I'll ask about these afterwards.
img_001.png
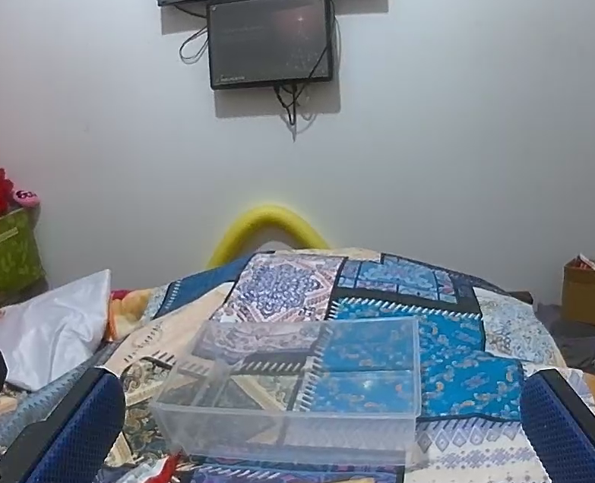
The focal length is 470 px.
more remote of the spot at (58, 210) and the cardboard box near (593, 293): spot at (58, 210)
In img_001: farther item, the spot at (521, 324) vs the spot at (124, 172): spot at (124, 172)
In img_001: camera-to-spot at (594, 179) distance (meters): 1.41
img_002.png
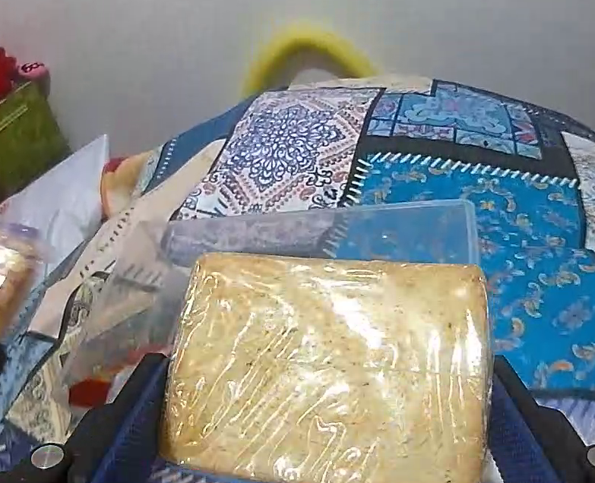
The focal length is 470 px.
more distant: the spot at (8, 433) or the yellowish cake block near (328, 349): spot at (8, 433)
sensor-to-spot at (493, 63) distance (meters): 1.17
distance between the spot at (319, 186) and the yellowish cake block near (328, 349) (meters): 0.36
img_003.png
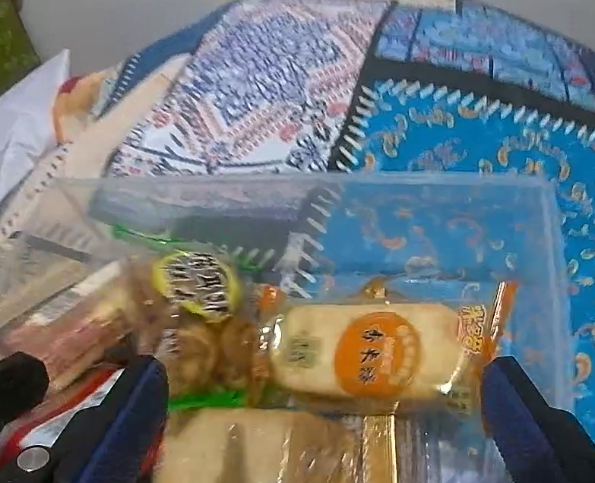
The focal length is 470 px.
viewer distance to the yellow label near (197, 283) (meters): 0.20
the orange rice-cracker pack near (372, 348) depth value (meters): 0.15
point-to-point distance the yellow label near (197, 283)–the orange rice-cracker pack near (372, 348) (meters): 0.08
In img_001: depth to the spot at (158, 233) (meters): 1.69
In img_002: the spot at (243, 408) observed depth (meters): 0.10
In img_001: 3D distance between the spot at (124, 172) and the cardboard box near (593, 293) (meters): 1.64
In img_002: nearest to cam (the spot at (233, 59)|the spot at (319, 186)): spot at (319, 186)
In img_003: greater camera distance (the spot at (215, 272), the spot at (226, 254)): spot at (226, 254)
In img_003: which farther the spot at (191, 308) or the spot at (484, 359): spot at (191, 308)
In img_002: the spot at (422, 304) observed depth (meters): 0.10
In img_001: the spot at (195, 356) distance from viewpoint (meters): 0.54
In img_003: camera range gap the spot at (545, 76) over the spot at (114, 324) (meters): 0.12
